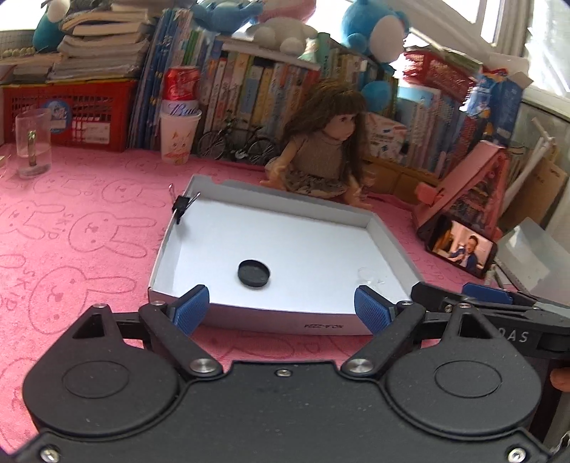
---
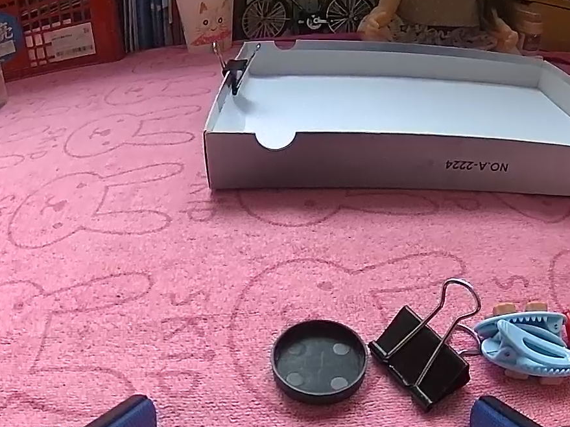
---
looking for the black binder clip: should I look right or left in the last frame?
right
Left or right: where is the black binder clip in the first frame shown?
left
